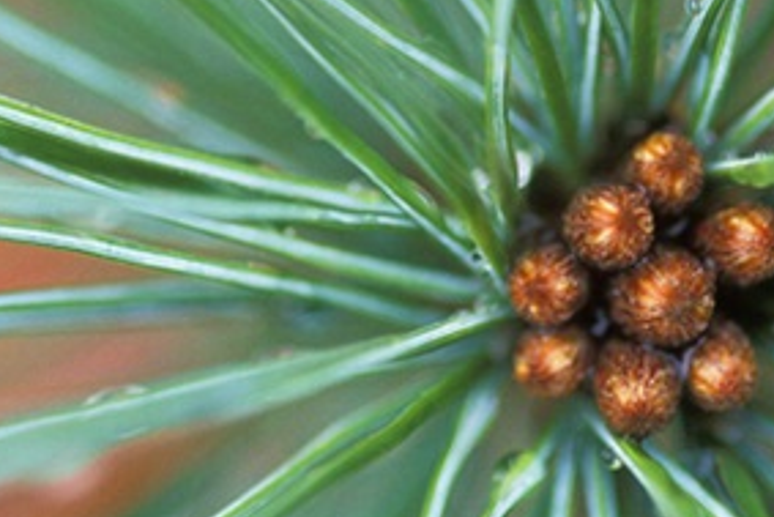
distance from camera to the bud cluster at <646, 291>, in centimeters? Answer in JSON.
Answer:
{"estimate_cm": 14.6}
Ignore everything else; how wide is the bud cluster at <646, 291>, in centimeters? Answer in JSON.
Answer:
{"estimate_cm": 1.4}
